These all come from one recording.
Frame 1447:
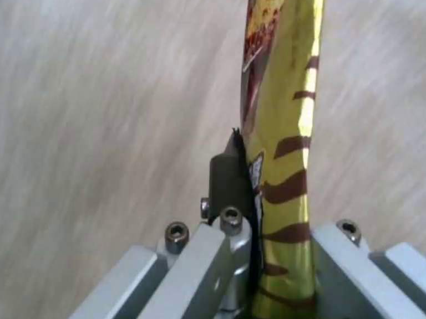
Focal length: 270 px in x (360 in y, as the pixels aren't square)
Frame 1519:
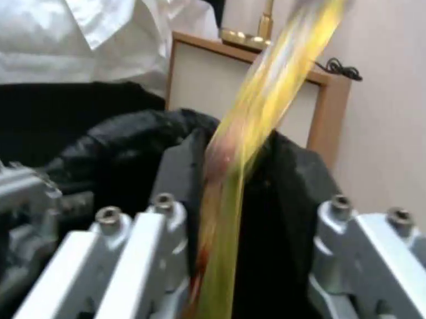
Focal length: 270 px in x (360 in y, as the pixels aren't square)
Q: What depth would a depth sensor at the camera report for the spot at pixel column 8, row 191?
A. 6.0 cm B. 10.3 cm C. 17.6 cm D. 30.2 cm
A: B
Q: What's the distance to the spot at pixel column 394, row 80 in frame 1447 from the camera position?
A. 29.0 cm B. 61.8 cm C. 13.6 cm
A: A
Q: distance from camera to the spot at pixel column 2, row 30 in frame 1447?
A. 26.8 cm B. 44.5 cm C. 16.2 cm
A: A
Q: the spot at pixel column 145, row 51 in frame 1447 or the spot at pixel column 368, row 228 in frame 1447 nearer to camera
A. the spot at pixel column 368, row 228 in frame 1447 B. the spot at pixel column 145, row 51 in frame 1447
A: A
